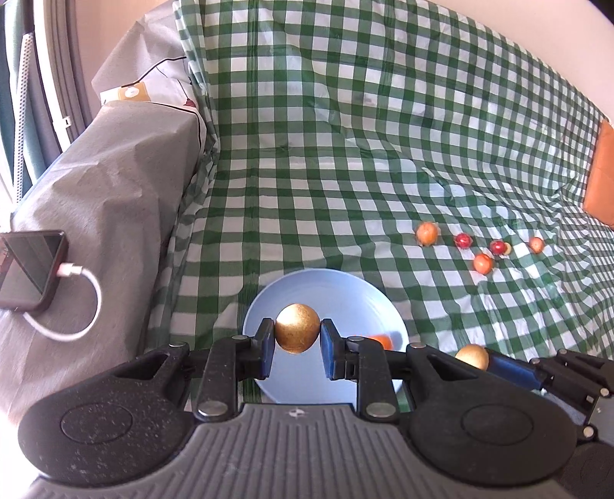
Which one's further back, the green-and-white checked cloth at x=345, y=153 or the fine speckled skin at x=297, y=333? Between the green-and-white checked cloth at x=345, y=153 and the fine speckled skin at x=297, y=333, the greater distance from the camera belongs to the green-and-white checked cloth.
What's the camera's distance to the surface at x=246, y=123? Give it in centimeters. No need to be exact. The range from the camera to the surface at x=246, y=123 is 55 cm.
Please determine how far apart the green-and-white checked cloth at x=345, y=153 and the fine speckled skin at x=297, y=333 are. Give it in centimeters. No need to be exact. Straight-line distance, the green-and-white checked cloth at x=345, y=153 to the fine speckled skin at x=297, y=333: 52 cm.
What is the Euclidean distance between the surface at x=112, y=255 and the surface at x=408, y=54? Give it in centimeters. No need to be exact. The 3D distance between the surface at x=112, y=255 and the surface at x=408, y=54 comes to 67 cm.
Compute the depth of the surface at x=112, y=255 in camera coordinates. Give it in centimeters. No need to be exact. The surface at x=112, y=255 is at a depth of 23 cm.
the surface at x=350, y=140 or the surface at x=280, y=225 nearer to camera Out of the surface at x=350, y=140 and the surface at x=280, y=225, closest to the camera is the surface at x=280, y=225.
